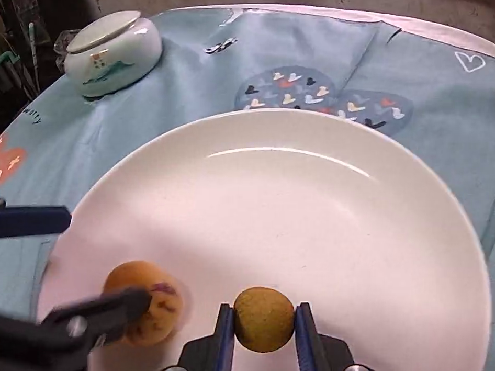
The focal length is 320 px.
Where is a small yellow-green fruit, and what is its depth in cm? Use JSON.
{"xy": [263, 319], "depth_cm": 11.7}
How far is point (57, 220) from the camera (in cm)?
16.0
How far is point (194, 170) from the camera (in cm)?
22.7
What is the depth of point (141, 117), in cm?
29.9
